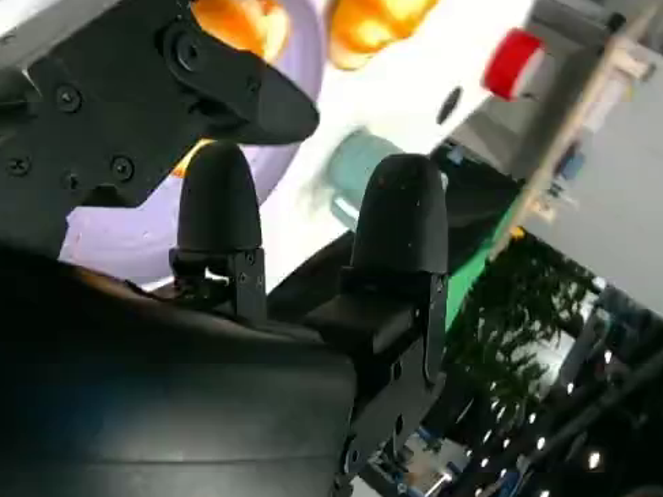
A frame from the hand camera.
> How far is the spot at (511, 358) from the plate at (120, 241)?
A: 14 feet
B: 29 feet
A
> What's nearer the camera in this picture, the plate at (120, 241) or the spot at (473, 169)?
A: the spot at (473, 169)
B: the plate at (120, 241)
B
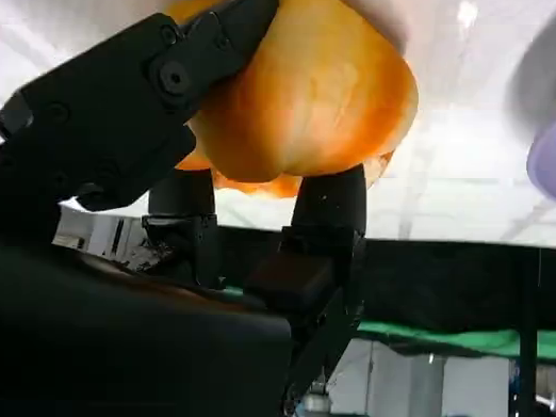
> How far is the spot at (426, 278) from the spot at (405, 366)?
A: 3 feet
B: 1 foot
A
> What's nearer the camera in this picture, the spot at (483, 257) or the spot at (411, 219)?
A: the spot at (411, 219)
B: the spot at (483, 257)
A
